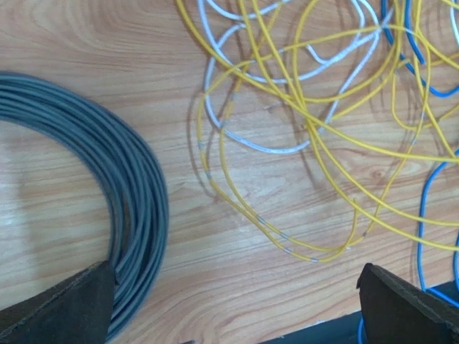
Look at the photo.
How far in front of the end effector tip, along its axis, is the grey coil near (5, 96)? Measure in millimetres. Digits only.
59
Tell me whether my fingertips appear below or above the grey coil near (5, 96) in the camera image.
below
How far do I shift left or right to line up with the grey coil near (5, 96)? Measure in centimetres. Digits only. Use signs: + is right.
-8.7
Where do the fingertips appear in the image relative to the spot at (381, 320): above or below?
above
